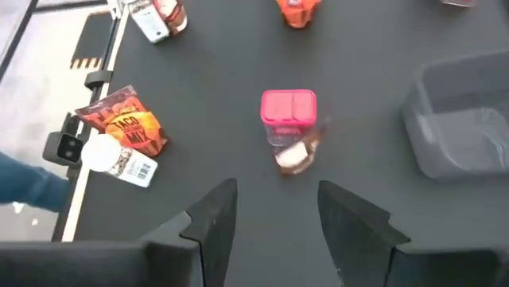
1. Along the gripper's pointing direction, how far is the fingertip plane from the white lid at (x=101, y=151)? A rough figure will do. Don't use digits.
eight inches
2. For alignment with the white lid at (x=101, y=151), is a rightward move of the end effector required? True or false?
false
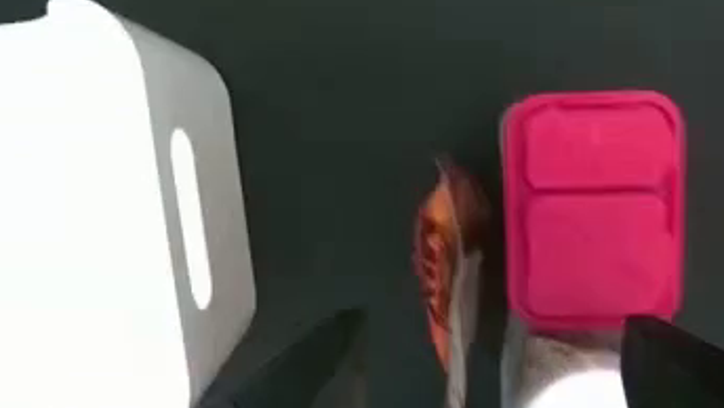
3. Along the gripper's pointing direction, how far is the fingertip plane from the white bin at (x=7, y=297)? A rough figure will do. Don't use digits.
four inches
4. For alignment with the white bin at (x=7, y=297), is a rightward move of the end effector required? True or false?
false
